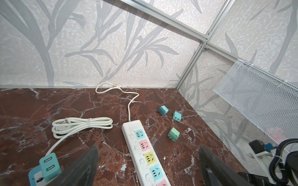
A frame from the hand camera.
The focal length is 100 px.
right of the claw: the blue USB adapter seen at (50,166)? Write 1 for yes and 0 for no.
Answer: 0
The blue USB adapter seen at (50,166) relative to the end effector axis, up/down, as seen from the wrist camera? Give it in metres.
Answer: 0.140 m down
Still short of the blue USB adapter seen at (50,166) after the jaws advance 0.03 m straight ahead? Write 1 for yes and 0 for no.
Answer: 1
